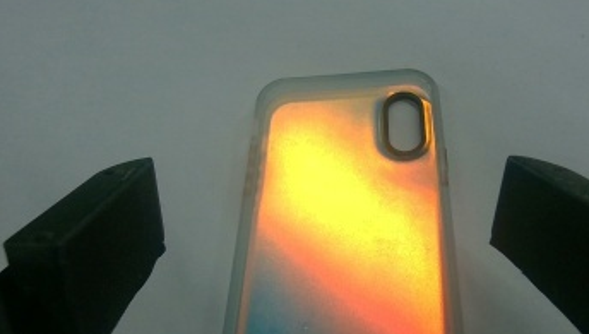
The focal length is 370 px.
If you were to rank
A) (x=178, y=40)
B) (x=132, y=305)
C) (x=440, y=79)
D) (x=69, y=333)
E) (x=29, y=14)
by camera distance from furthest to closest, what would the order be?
(x=29, y=14) > (x=178, y=40) > (x=440, y=79) > (x=132, y=305) > (x=69, y=333)

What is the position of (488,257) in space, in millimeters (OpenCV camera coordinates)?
(66, 31, 123)

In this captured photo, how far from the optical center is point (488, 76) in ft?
0.518

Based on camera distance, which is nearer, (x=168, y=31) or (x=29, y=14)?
(x=168, y=31)

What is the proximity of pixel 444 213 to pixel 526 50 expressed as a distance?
8.6cm

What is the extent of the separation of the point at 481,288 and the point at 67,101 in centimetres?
21.0

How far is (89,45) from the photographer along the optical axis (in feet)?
0.708

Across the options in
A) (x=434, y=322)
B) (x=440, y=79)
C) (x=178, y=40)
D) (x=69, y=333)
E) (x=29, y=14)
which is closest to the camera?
(x=69, y=333)

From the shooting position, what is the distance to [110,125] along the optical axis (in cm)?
18.3

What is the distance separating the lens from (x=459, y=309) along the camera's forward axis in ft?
0.384

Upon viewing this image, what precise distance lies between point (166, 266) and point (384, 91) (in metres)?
0.115

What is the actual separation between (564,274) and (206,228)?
116mm

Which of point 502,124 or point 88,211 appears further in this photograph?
point 502,124

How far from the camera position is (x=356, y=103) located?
16.3cm

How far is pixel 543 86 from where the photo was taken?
0.151 metres

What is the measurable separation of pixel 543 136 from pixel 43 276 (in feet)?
0.527

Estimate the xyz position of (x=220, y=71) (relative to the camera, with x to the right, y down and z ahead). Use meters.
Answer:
(-0.037, -0.047, 0.187)

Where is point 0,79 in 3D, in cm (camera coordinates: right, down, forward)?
(-16.7, -5.0, 21.6)

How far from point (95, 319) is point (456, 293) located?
0.105 m

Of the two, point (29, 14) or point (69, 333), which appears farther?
point (29, 14)

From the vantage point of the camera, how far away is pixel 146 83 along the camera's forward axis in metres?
0.193

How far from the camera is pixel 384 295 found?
0.123m

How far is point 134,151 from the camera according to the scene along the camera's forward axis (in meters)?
0.173
